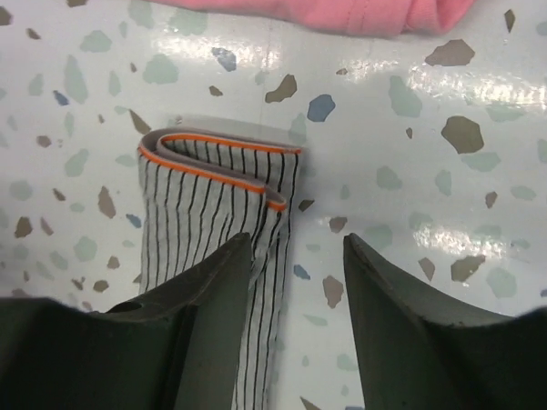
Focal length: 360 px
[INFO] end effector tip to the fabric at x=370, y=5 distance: 10 centimeters
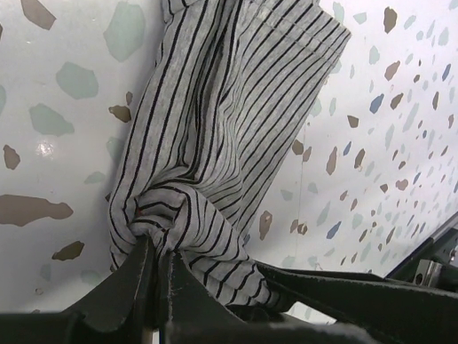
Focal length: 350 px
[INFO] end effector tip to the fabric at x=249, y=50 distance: 9 centimeters
